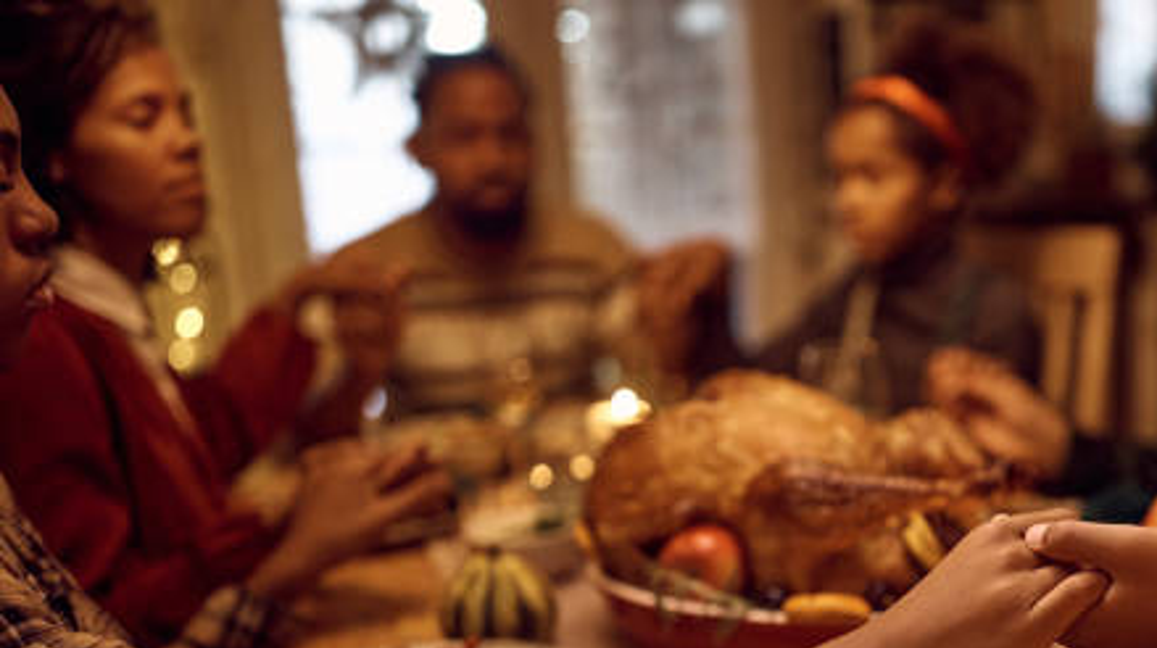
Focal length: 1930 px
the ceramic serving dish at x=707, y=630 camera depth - 149 cm.
